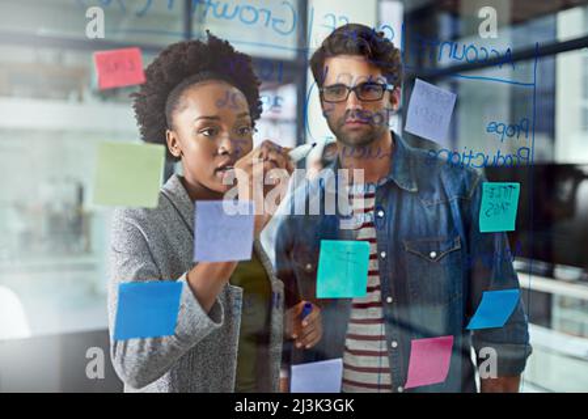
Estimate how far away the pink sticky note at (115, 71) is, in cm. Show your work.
Edge pixels: (94, 71), (143, 65)
True span ≈ 8.1 cm
Span in pixels = √((143 − 94)² + (71 − 65)²) = 49 px
Focal length ≈ 530 px
Distance from the camera = focal length × true span ÷ span in pixels = 530 × 8.1 ÷ 49 = 87.6 cm
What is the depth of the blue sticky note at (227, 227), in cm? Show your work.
Edge pixels: (220, 200), (220, 262)
True span ≈ 10.7 cm
Span in pixels = 262 − 200 = 62 px
Distance from the camera = focal length × true span ÷ span in pixels = 530 × 10.7 ÷ 62 = 91.5 cm
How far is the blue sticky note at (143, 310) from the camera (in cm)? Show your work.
Edge pixels: (116, 310), (179, 310)
True span ≈ 10.7 cm
Span in pixels = 179 − 116 = 63 px
Distance from the camera = focal length × true span ÷ span in pixels = 530 × 10.7 ÷ 63 = 90.0 cm
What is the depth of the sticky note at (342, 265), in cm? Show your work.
Edge pixels: (342, 240), (342, 298)
True span ≈ 11.3 cm
Span in pixels = 298 − 240 = 58 px
Distance from the camera = focal length × true span ÷ span in pixels = 530 × 11.3 ÷ 58 = 103.3 cm
